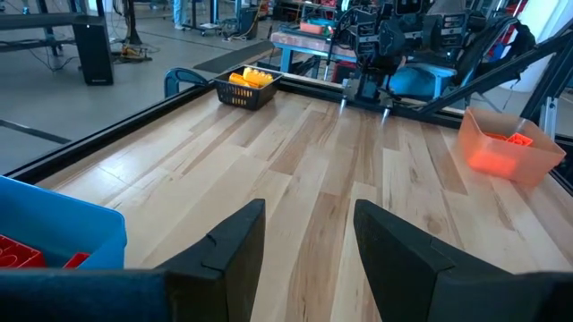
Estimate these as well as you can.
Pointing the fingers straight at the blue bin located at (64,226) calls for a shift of 20.3cm left and 8.0cm down.
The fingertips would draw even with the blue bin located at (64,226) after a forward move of 11.6cm.
